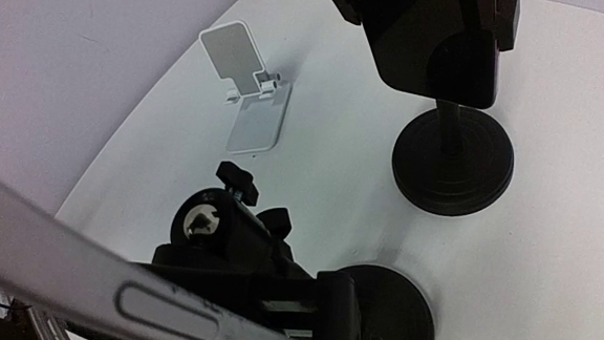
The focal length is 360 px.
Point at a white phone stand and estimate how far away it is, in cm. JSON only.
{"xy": [263, 94], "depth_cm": 45.2}
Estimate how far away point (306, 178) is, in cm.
36.3
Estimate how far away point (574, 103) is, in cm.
29.8
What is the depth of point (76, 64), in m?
0.492
